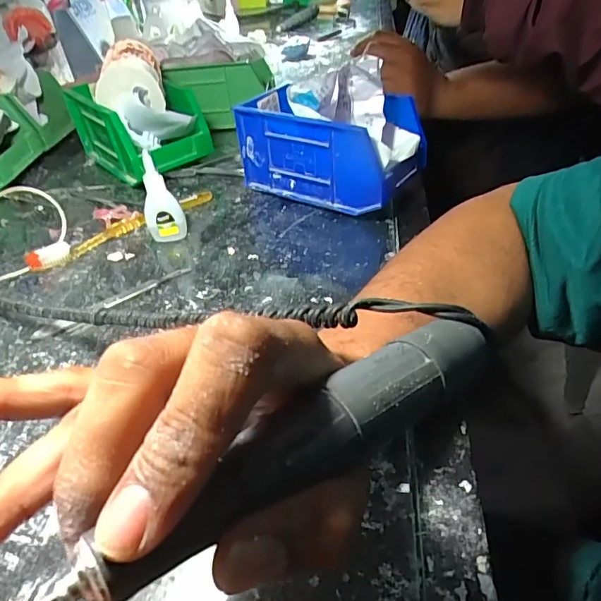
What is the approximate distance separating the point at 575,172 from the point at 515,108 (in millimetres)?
453

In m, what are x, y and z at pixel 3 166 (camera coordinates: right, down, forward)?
(-0.351, -0.158, 0.561)

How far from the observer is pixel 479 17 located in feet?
1.424

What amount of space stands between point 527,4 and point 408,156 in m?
0.147

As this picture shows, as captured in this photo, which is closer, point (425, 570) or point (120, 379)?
point (120, 379)

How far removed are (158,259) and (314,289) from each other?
15.3 cm

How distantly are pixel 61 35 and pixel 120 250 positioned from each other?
2.080ft

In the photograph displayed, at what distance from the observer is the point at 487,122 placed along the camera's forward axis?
0.731 meters

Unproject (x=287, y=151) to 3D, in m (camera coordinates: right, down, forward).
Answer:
(-0.013, -0.145, 0.462)

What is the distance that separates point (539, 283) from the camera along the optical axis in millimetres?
305

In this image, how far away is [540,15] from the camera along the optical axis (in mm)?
387

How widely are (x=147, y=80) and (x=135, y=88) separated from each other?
16 mm

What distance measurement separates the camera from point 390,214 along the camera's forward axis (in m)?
0.454

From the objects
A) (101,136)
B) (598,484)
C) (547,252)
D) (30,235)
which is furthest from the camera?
(598,484)

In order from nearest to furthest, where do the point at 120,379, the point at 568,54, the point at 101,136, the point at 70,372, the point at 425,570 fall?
the point at 120,379 → the point at 70,372 → the point at 425,570 → the point at 568,54 → the point at 101,136

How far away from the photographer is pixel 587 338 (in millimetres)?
307

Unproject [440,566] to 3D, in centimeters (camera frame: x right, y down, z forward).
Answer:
(6.6, 12.5, 22.3)

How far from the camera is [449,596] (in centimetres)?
21.3

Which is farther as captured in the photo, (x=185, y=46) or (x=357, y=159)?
(x=185, y=46)

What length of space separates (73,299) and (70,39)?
689 mm

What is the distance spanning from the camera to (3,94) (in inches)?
22.82

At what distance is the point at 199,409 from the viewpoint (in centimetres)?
10.1

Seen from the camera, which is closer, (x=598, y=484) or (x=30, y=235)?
(x=30, y=235)
